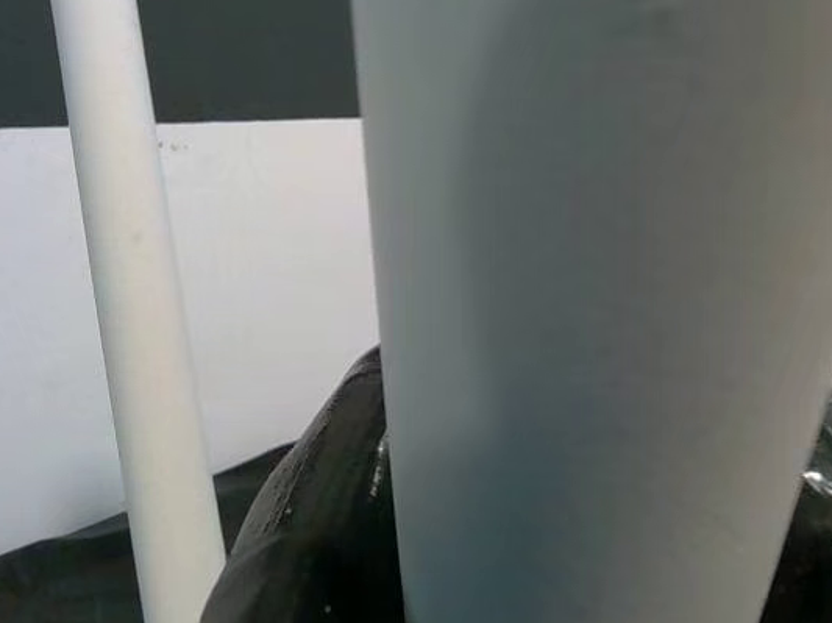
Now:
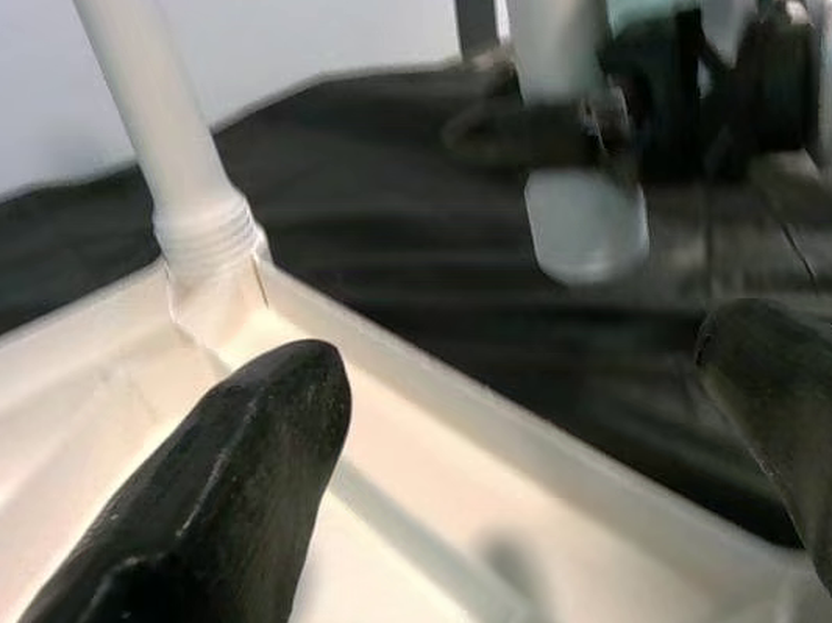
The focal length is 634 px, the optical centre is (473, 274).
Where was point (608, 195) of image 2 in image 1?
out of view
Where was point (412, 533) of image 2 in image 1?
out of view
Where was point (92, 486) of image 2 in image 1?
out of view
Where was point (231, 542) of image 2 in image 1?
on the gripper
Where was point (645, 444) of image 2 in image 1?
out of view
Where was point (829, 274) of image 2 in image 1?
out of view
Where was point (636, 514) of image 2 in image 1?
out of view
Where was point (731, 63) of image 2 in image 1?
out of view
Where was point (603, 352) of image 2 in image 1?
out of view
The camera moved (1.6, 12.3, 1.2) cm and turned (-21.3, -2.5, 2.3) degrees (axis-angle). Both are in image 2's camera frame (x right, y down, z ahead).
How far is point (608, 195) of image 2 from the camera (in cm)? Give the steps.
In image 1: out of view, so can't triangulate
Depth ≈ 23.4 cm
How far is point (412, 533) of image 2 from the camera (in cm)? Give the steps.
In image 1: out of view, so can't triangulate
Depth ≈ 20.4 cm
